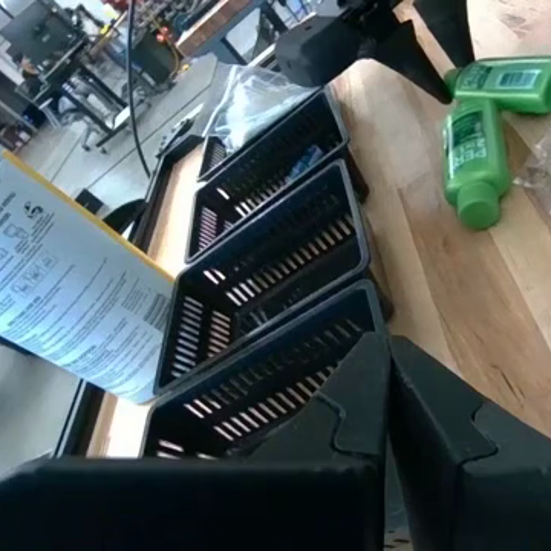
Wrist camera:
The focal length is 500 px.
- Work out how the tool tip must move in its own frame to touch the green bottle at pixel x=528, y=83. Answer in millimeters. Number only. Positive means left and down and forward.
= (-105, -66, 236)
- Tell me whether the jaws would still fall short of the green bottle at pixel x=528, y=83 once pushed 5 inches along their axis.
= Yes
